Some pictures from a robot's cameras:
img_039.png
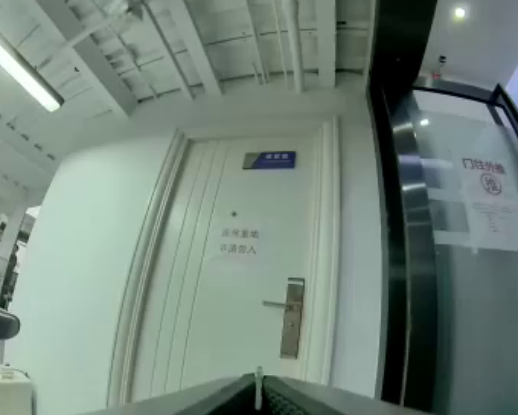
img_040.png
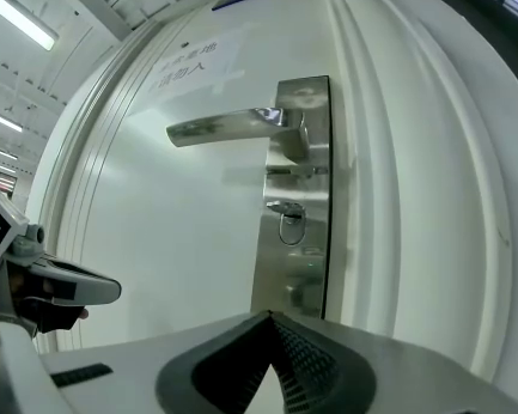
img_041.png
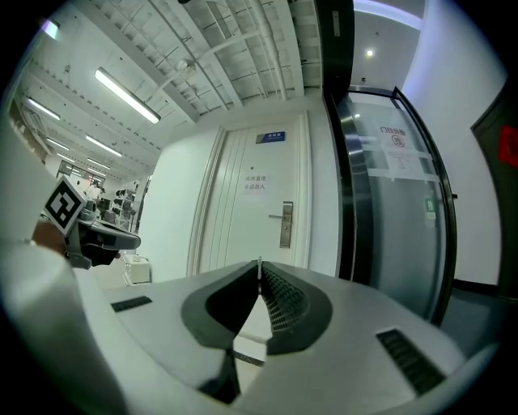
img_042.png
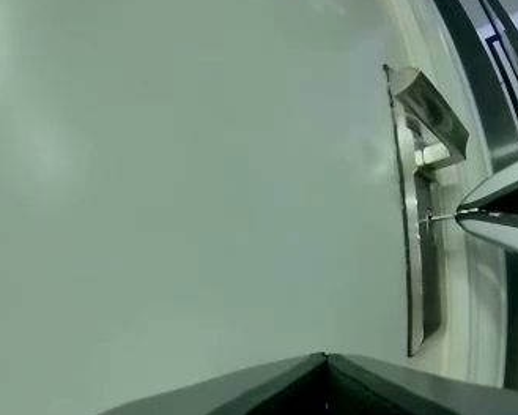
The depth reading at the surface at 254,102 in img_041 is 56.8 inches.
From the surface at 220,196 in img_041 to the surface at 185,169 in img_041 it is 28.1 inches.
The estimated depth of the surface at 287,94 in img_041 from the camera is 51.4 inches.
